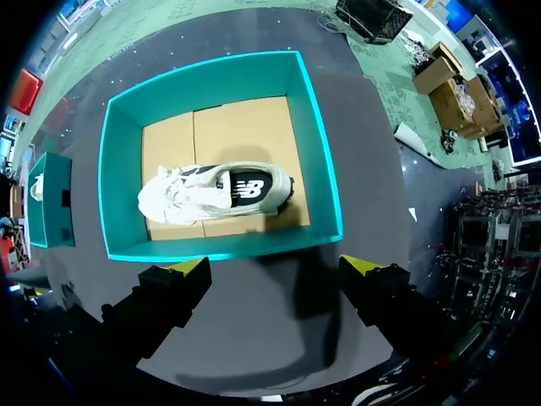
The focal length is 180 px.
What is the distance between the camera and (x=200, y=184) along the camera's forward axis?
25.0 cm

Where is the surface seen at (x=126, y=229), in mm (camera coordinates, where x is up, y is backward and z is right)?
(-67, -252, -283)

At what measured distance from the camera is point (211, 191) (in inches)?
9.98

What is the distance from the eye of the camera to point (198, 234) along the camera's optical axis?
1.086 feet

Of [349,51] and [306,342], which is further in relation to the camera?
[349,51]

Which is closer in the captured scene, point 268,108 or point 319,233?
point 319,233

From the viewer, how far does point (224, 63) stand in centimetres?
22.7

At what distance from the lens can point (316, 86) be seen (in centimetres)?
37.3

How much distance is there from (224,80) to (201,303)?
1.511ft

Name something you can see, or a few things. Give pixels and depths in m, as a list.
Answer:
- white shoe [215,193]: 0.253 m

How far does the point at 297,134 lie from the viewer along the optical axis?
1.071 ft

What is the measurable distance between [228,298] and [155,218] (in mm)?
222

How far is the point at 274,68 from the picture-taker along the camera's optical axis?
26.3cm

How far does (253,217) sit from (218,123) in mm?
211

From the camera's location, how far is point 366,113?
380 mm

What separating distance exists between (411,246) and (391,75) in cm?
171.2

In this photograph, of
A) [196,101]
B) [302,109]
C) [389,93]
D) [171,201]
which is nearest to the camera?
[171,201]

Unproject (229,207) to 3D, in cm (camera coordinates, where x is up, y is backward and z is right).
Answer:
(-1.9, -25.6, -6.5)
